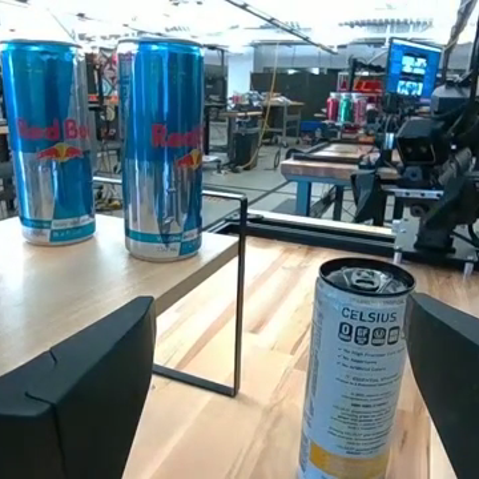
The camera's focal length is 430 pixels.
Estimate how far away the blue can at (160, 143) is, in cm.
26.1
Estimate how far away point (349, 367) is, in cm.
24.2
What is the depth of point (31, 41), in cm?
27.5
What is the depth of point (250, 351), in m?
0.46
